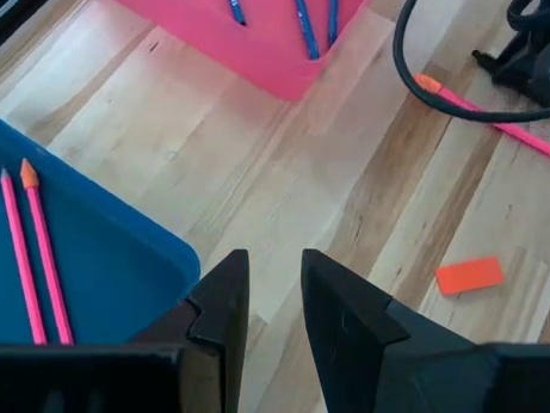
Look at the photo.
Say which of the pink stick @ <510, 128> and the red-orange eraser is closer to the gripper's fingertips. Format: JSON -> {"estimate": "red-orange eraser"}
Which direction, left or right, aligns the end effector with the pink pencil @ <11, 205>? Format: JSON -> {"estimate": "left"}
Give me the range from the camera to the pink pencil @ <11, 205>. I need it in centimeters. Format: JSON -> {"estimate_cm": 29.0}
